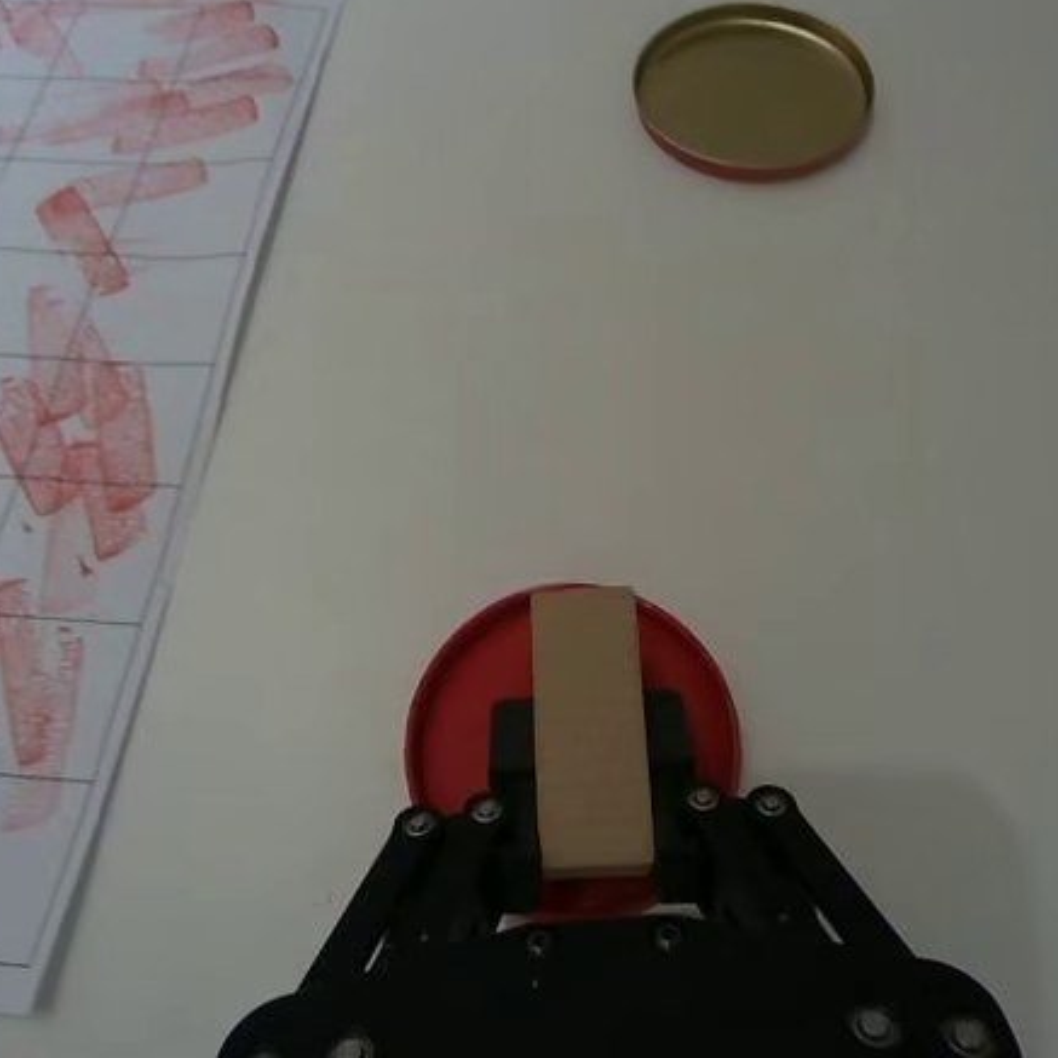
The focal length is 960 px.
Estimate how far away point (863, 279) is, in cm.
23.1
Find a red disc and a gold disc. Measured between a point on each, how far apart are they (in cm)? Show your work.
Red disc: at (449, 708), depth ≈ 18.2 cm
Gold disc: at (756, 93), depth ≈ 25.7 cm
Difference in the image plane ≈ 16.6 cm
Depth difference = 25.7 − 18.2 = 7.5 cm
Distance = √(difference in the image plane² + depth difference²) = √(16.6² + 7.5²) = 18.2 cm
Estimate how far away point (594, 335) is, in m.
0.226
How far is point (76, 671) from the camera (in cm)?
19.3
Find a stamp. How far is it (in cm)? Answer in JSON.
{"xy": [587, 681], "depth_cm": 15.2}
